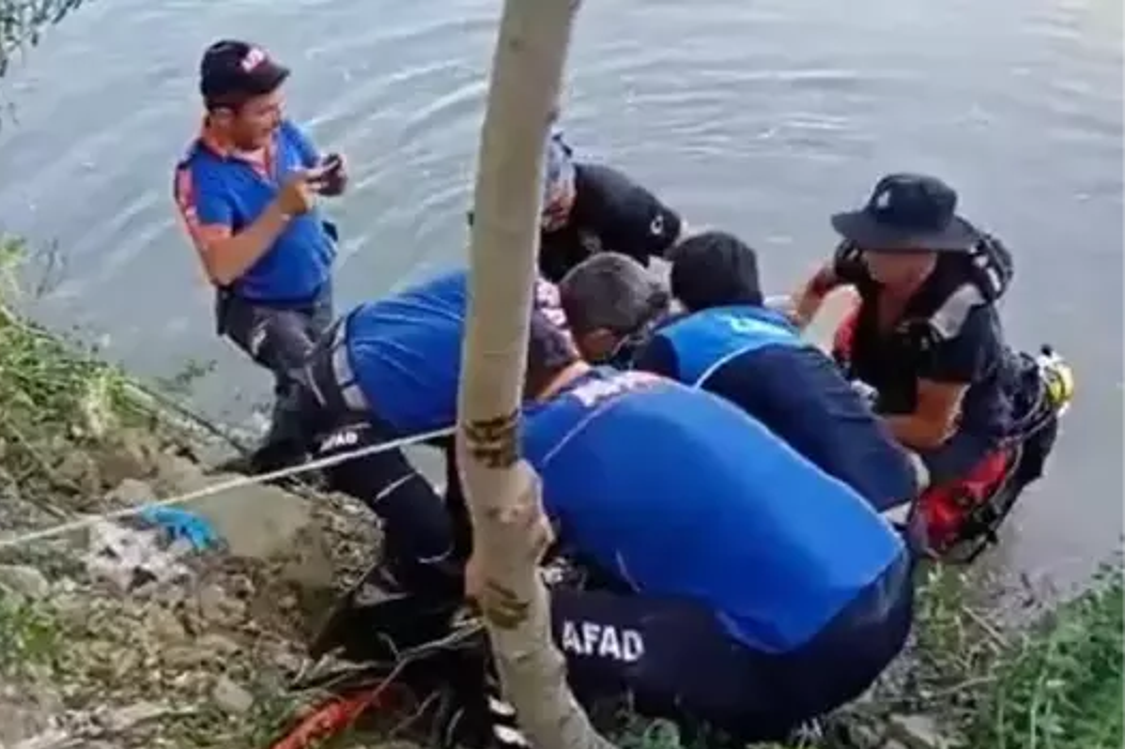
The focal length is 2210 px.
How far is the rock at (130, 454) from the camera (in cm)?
538.7
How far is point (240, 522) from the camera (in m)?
4.93
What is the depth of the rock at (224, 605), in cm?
443.8
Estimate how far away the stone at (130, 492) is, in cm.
508.2
